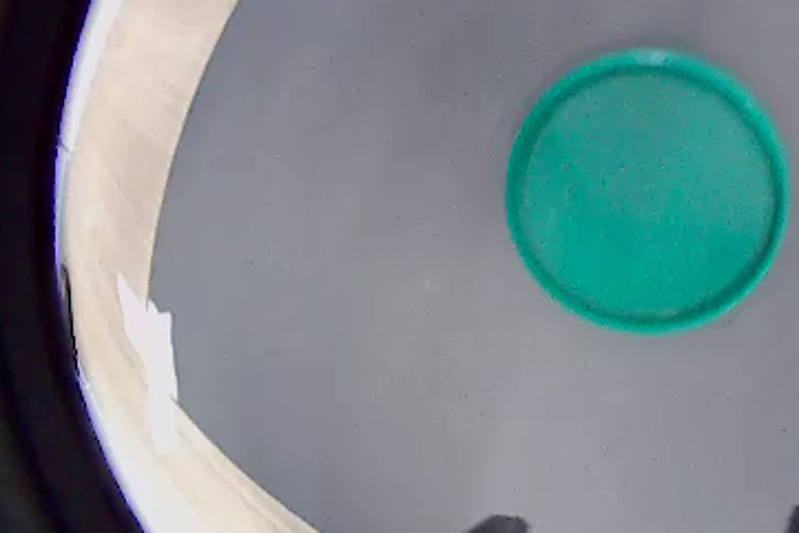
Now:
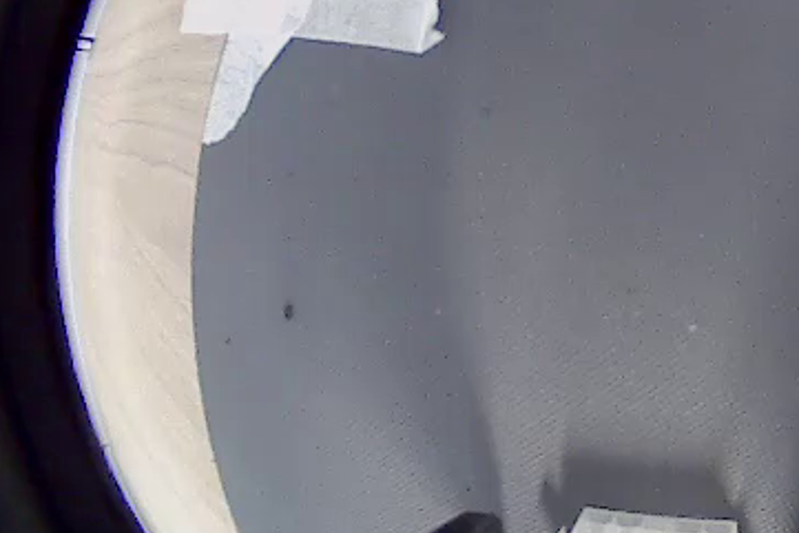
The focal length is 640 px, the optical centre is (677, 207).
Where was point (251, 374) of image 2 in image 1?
out of view
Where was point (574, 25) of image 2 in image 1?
out of view
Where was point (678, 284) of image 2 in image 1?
out of view
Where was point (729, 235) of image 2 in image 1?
out of view
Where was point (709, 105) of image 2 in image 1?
out of view
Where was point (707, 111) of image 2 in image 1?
out of view
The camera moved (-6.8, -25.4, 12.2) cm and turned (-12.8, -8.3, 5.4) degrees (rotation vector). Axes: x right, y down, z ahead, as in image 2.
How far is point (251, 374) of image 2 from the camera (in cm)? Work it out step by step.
Match in image 1: out of view, so can't triangulate
Estimated depth ≈ 8.7 cm
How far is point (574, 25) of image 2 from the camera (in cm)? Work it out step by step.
Match in image 1: out of view, so can't triangulate
Estimated depth ≈ 8.1 cm
